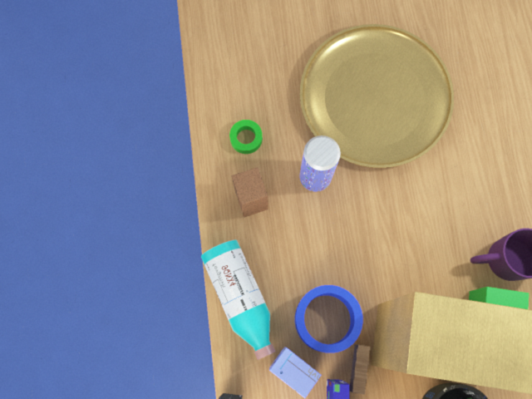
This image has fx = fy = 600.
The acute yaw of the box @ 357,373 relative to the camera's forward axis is 10°.
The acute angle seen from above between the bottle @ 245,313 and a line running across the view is 65°.
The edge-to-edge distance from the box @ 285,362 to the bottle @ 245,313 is 0.007 m.
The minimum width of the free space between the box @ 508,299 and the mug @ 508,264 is 0.023 m.
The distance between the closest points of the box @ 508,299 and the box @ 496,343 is 0.019 m.
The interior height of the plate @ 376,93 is 0.021 m.
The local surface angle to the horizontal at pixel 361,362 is 1°.
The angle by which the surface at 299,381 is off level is 0°.
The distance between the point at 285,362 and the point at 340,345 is 0.097 m.
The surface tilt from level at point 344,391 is 1°.
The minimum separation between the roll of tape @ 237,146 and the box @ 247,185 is 0.053 m.
